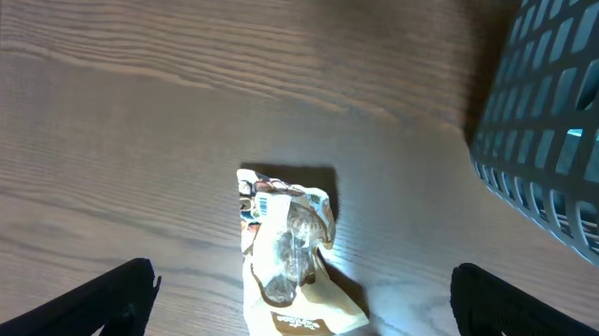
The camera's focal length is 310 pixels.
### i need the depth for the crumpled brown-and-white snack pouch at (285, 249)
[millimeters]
~346 mm

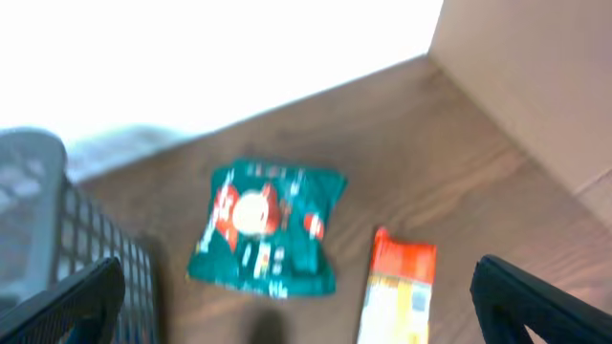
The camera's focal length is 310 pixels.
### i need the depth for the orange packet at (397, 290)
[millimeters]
~426 mm

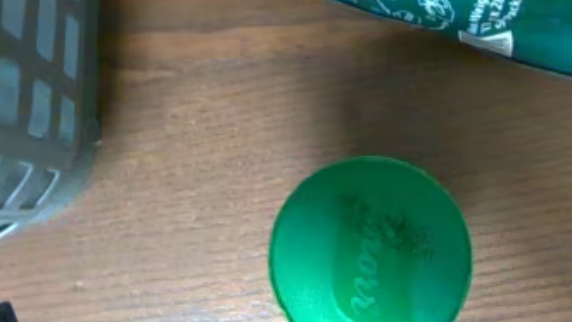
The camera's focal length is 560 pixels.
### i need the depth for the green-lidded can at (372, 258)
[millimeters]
~176 mm

